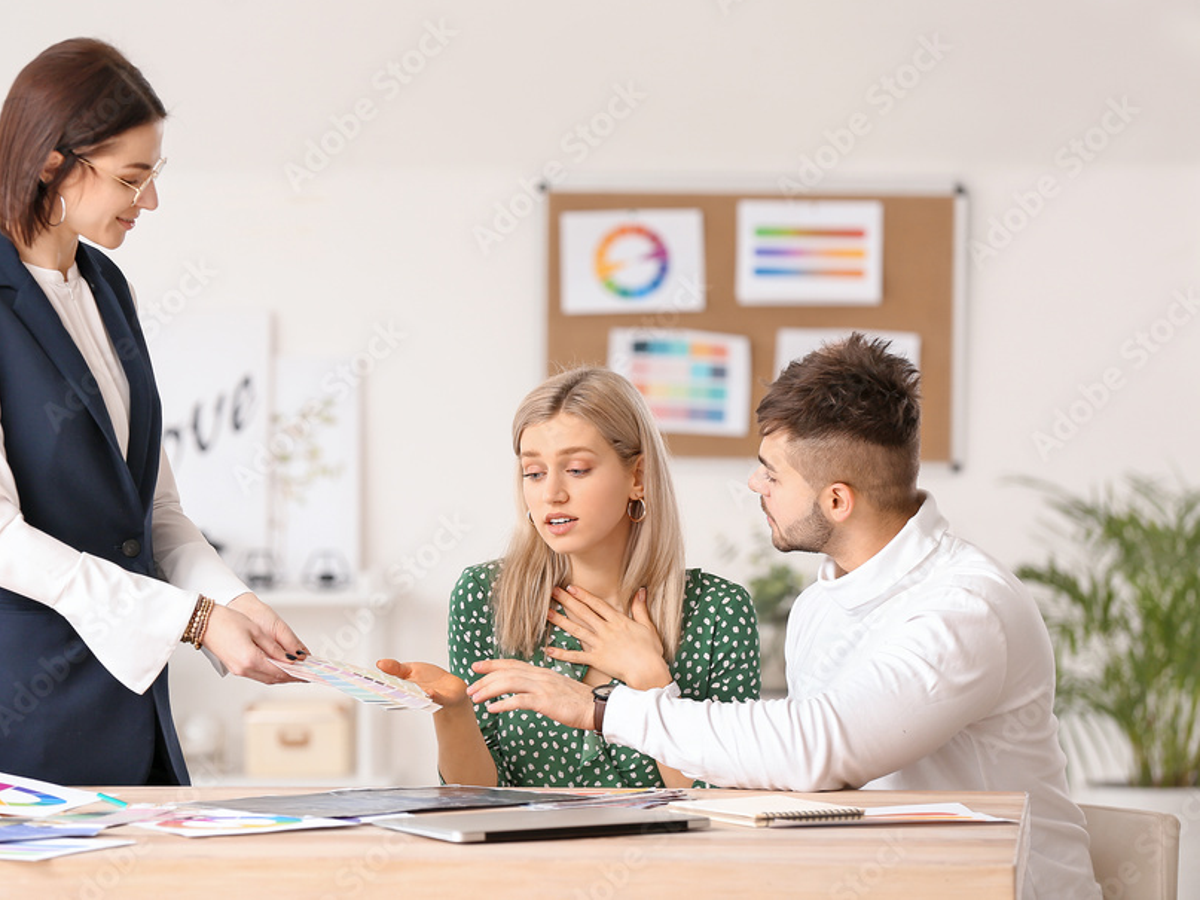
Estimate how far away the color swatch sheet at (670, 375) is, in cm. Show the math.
Endpoints: (608, 365), (750, 365)
True size ≈ 28.9 cm
Apparent size = 750 - 608 = 142 px
Focal length ≈ 3960 px
Distance = focal length * true size / apparent size = 3960 * 28.9 / 142 = 805.9 cm
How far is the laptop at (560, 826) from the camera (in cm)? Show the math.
Endpoints: (393, 830), (704, 817)
True size ≈ 31.3 cm
Apparent size = sqrt((704 - 393)^2 + (830 - 817)^2) = 311 px
Distance = focal length * true size / apparent size = 3960 * 31.3 / 311 = 398.5 cm
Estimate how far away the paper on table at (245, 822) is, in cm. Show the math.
Endpoints: (153, 830), (356, 820)
True size ≈ 20.9 cm
Apparent size = sqrt((356 - 153)^2 + (830 - 820)^2) = 203 px
Distance = focal length * true size / apparent size = 3960 * 20.9 / 203 = 407.7 cm
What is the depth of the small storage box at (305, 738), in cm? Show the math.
Endpoints: (243, 738), (354, 738)
True size ≈ 21.9 cm
Apparent size = 354 - 243 = 111 px
Distance = focal length * true size / apparent size = 3960 * 21.9 / 111 = 781.3 cm
